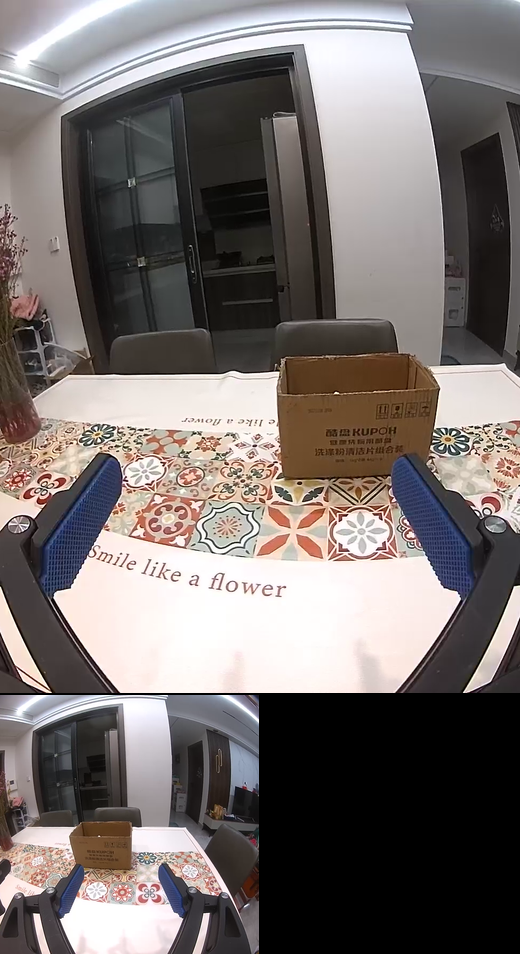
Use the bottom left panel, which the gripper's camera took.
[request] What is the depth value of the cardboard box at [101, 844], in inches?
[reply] Approx. 16.6 in
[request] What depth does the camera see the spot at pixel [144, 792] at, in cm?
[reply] Approx. 157.7 cm
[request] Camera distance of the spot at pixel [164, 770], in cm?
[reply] Approx. 144.4 cm
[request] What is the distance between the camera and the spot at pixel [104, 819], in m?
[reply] Approx. 0.932 m
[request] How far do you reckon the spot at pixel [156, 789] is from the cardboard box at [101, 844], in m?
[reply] Approx. 1.330 m
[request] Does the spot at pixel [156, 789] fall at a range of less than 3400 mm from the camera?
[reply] Yes
